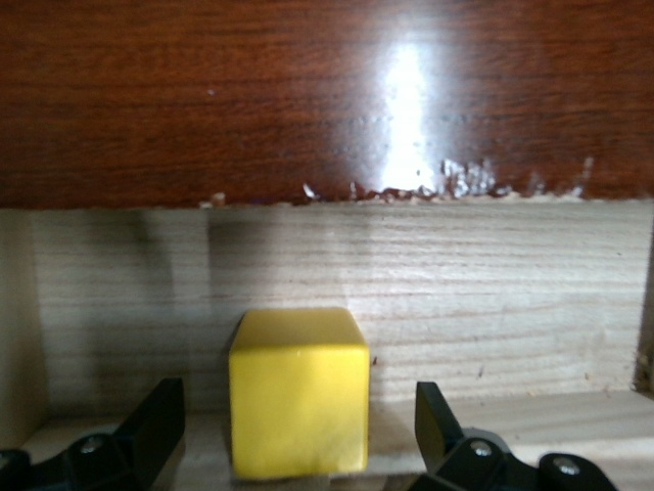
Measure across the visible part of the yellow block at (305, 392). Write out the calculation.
Physical size ≈ 4.9 cm
Endpoints: (230, 395), (368, 391)
Apparent size = √((368 - 230)² + (395 - 391)²) = 138 px
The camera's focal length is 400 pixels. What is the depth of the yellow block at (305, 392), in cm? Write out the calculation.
Distance = focal length × physical size / apparent size = 400 × 4.9 / 138 = 14.2 cm
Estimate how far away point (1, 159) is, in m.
0.09
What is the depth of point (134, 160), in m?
0.09
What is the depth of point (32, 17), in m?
0.08
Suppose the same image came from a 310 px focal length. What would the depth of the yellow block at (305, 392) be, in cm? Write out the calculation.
Distance = focal length × physical size / apparent size = 310 × 4.9 / 138 = 11.0 cm
